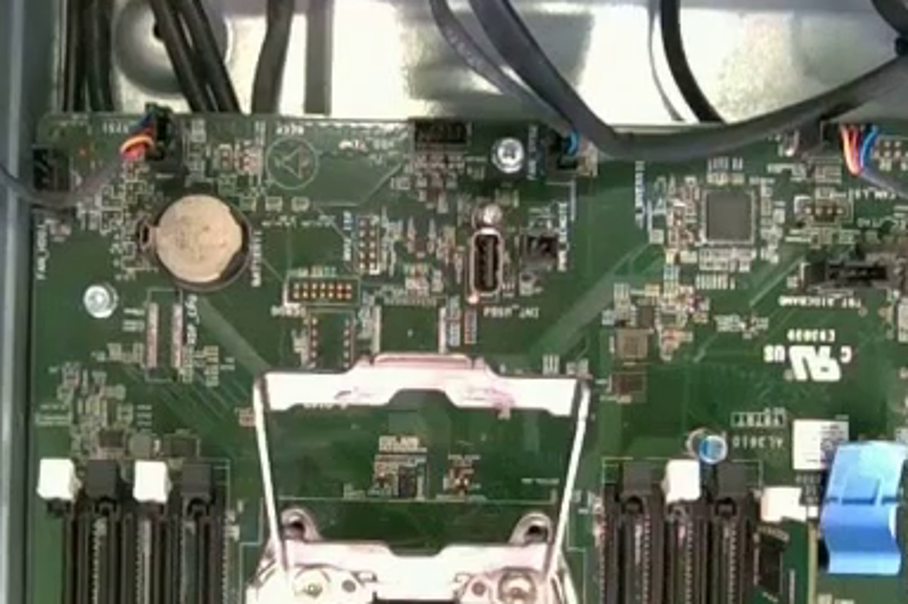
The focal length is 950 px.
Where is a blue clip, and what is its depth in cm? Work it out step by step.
Position in the image: (859, 519)
Edges: (859, 574), (865, 444)
Apparent size = √((865 - 859)² + (574 - 444)²) = 130 px
Actual size ≈ 3.0 cm
Distance from the camera = focal length × actual size / apparent size = 950 × 3.0 / 130 = 21.9 cm
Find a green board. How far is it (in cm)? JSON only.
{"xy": [653, 283], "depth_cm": 21.9}
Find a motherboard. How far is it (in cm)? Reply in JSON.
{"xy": [743, 472], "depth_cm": 20.0}
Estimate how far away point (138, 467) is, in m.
0.200
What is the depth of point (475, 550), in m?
0.211
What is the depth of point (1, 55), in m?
0.205
